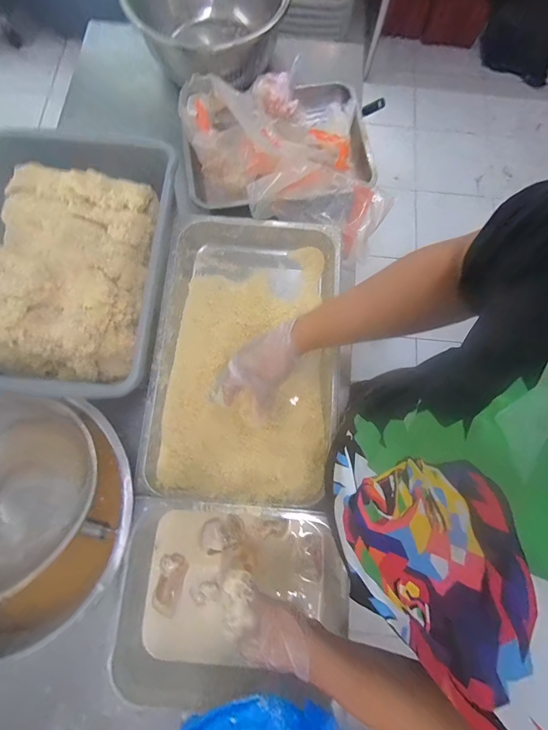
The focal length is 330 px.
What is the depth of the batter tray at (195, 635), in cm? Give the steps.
Edge pixels: (119, 609), (348, 609)
Physical size ≈ 34.3 cm
Size in the image = 348 − 119 = 229 px
Depth = focal length × physical size / size in the image = 330 × 34.3 / 229 = 49.4 cm
